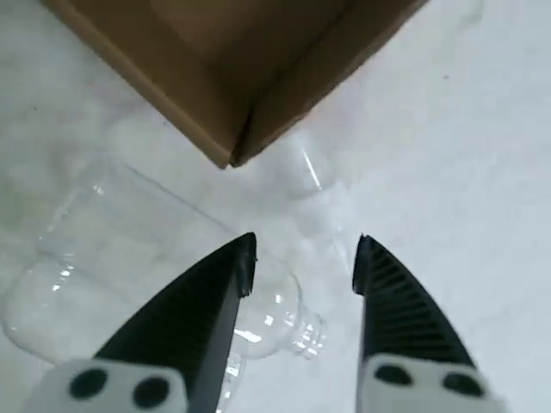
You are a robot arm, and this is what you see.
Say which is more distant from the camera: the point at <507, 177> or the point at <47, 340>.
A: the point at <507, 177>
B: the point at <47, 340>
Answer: B: the point at <47, 340>
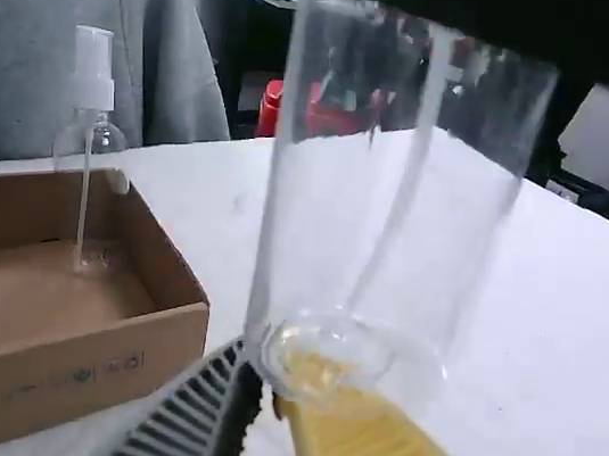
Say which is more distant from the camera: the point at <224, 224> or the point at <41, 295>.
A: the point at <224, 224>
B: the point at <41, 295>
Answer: A: the point at <224, 224>
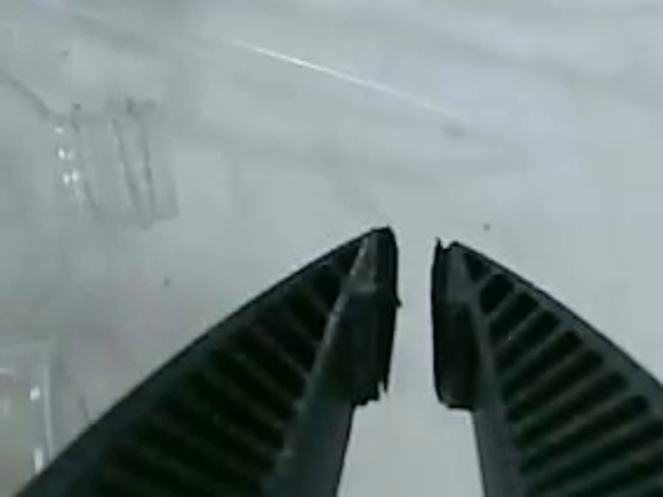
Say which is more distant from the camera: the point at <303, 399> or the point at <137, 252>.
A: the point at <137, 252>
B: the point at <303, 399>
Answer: A: the point at <137, 252>
